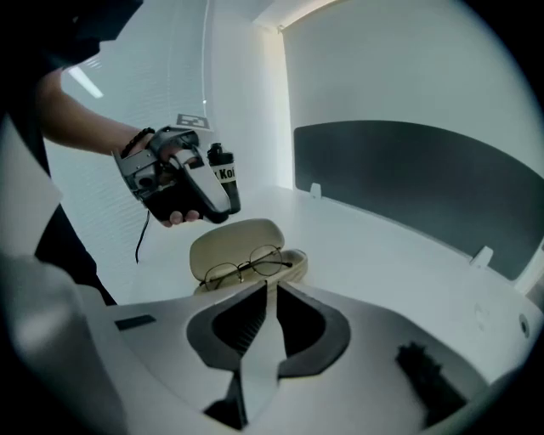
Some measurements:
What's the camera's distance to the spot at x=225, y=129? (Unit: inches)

Around 19.4 in.

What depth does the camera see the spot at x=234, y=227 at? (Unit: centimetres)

Around 22.3 cm.

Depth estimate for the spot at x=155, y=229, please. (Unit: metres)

Around 0.371 m.

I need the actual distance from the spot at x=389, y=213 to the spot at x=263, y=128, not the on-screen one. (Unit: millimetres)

Around 644 mm.

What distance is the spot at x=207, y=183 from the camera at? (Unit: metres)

Around 0.148 m.

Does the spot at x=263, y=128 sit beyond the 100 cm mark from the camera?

No.

